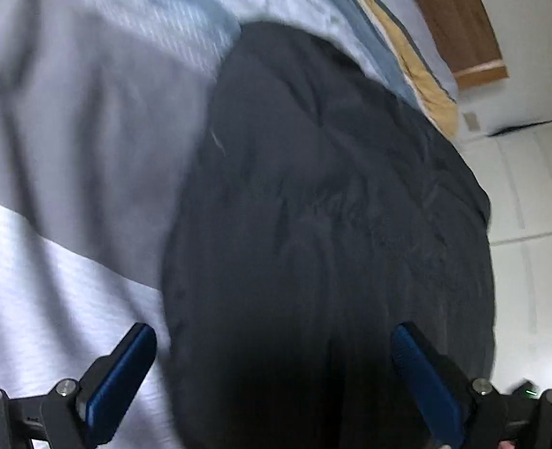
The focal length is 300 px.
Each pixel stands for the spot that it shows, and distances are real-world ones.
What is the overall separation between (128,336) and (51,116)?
12.0 cm

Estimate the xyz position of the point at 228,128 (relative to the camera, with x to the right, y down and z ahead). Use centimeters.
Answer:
(-2.5, -5.0, 14.7)

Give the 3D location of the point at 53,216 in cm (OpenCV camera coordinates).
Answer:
(-10.6, -0.5, 11.2)

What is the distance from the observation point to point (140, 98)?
0.527 feet

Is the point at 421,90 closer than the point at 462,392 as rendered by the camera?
No

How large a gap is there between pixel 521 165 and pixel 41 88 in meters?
2.15

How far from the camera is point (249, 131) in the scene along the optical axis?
0.486ft

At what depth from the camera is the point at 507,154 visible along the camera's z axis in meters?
1.49

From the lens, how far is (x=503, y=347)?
1082 millimetres

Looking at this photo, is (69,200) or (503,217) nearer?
(69,200)

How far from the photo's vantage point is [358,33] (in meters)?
0.56

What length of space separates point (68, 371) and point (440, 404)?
0.491ft

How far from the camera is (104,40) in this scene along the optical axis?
0.14 metres

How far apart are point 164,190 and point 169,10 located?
16.2 cm

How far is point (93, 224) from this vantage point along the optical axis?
12.8cm

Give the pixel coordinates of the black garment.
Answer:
[327, 262]

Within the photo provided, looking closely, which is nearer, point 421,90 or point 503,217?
point 421,90

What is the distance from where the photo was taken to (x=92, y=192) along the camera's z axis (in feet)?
0.43
